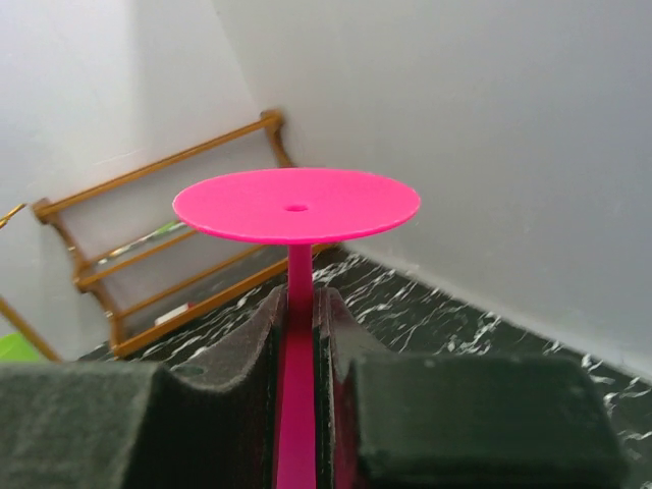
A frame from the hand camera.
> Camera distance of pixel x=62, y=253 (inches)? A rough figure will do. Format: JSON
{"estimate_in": 32}
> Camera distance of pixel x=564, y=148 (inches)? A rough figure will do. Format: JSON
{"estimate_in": 15}
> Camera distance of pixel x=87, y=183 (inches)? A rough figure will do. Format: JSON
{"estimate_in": 32}
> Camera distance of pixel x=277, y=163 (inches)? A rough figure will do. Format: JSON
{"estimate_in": 38}
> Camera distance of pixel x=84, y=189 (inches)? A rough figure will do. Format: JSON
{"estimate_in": 32}
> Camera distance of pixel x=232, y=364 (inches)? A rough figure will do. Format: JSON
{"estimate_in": 3}
